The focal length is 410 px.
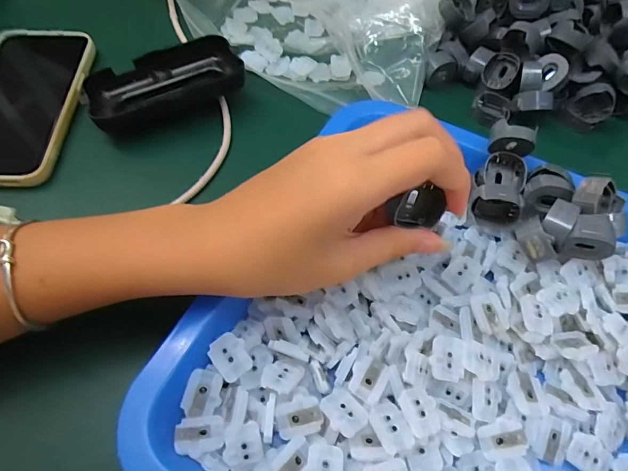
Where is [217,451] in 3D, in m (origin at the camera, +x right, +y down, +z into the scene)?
(-0.043, 0.096, 0.184)

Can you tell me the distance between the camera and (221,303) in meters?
0.206

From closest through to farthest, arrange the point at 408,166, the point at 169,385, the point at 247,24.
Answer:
1. the point at 408,166
2. the point at 169,385
3. the point at 247,24

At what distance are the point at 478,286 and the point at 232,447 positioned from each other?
0.500ft

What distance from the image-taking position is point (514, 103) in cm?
31.8

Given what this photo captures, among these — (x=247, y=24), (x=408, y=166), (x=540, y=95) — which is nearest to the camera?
(x=408, y=166)

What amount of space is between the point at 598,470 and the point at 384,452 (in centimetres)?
10.5

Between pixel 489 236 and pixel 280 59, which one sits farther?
pixel 280 59

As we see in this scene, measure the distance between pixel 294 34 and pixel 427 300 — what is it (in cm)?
25.9

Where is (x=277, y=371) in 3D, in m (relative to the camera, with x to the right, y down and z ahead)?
(-0.018, 0.066, 0.201)

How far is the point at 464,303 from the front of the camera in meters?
0.225

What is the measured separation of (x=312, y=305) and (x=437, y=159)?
0.099 meters

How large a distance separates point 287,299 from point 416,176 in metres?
0.093

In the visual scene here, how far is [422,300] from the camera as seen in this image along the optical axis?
0.234m

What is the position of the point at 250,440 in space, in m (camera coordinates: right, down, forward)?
(-0.028, 0.092, 0.185)

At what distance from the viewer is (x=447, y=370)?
0.203 meters

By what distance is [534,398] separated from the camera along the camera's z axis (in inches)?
8.03

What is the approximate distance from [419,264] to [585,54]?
22.2cm

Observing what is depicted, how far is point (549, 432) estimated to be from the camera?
0.200 m

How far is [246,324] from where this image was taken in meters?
0.217

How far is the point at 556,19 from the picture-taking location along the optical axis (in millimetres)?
315

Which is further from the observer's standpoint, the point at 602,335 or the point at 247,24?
the point at 247,24
